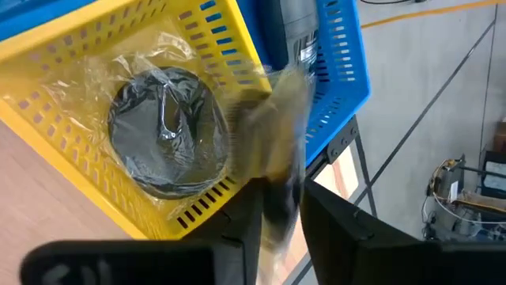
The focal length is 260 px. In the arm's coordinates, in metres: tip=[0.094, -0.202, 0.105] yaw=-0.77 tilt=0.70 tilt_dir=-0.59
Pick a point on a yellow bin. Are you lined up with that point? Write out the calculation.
Yellow bin: at (37, 51)
Where the gripper would land if lowered straight down: (185, 145)
Offset right in the picture ≈ -0.072 m
Offset up in the picture ≈ 0.054 m
Picture right, in the arm's axes = (cos(yaw), sin(yaw)) = (cos(-0.77), sin(-0.77)) = (0.718, -0.696)
Picture up, in the arm's axes = (-sin(yaw), cos(yaw)) = (0.696, 0.718)
Move = offset right × picture right + offset up × picture up = -0.072 × (0.718, -0.696) + 0.054 × (0.696, 0.718) = (-0.014, 0.089) m
New position = tip + move = (0.094, -0.202) + (-0.014, 0.089) = (0.080, -0.113) m
Length of the move = √((-0.014)² + 0.089²) = 0.090 m
Lined up (within 0.02 m)? 0.090 ≥ 0.02, so no
